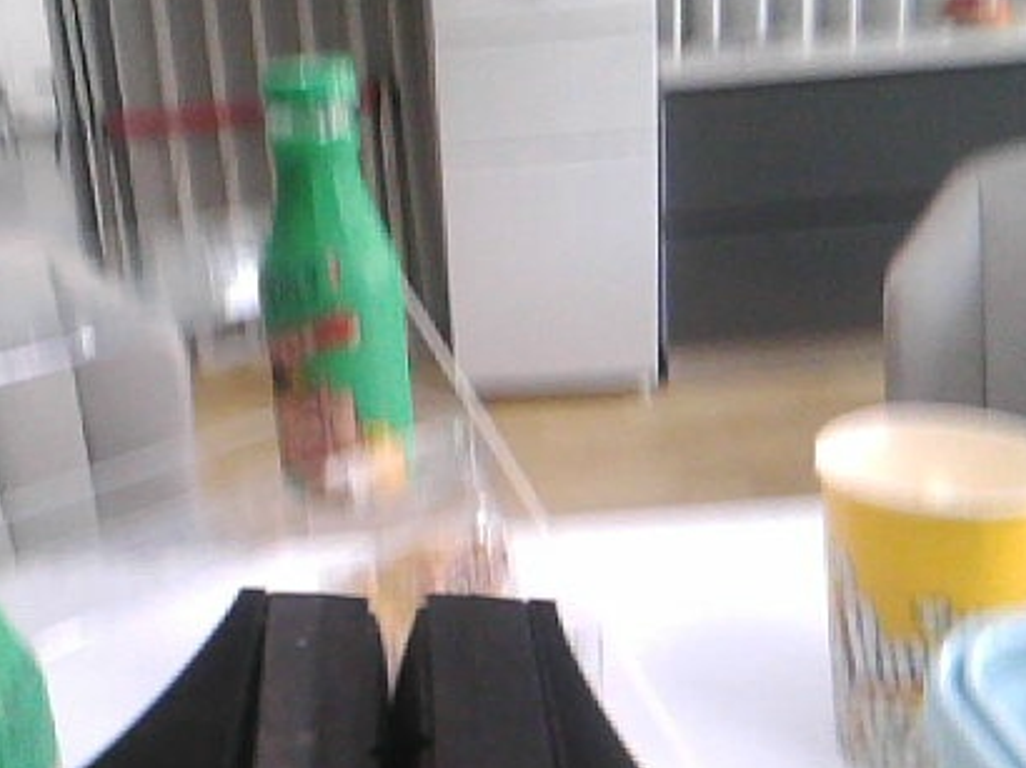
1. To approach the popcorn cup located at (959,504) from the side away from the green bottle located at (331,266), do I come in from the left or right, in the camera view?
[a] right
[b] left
[a]
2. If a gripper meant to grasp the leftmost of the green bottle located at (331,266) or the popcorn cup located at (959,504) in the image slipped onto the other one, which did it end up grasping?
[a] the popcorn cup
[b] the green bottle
[a]
